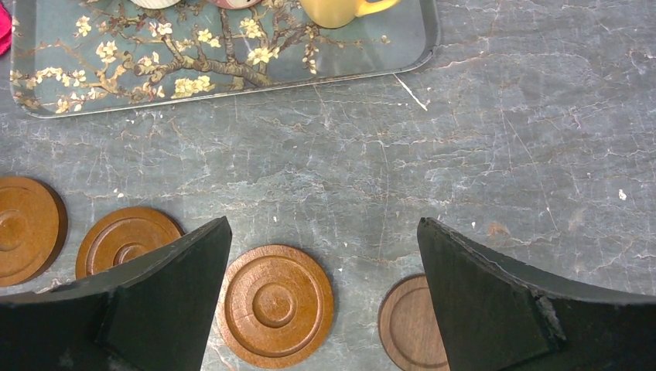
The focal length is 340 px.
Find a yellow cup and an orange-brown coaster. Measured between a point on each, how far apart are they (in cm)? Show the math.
Yellow cup: at (329, 15), depth ≈ 32.6 cm
Orange-brown coaster: at (135, 229), depth ≈ 32.3 cm
Gap in the image plane ≈ 28.1 cm
Depth gap = 32.6 - 32.3 = 0.3 cm
Straight-line distance = √(gap in the image plane² + depth gap²) = √(28.1² + 0.3²) = 28.1 cm
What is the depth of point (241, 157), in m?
0.339
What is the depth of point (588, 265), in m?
0.306
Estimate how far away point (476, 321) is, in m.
0.092
